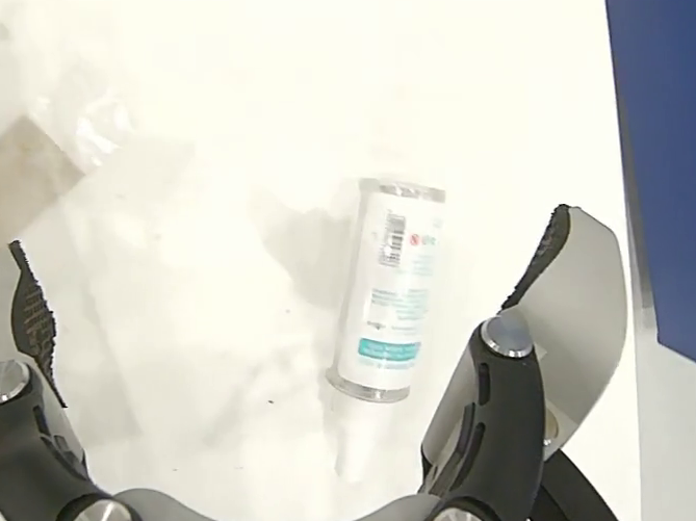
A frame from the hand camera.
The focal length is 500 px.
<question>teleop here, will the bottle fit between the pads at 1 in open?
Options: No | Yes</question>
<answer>No</answer>
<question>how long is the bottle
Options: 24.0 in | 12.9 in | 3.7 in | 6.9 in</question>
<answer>3.7 in</answer>
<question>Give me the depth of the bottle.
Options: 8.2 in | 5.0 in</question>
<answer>8.2 in</answer>
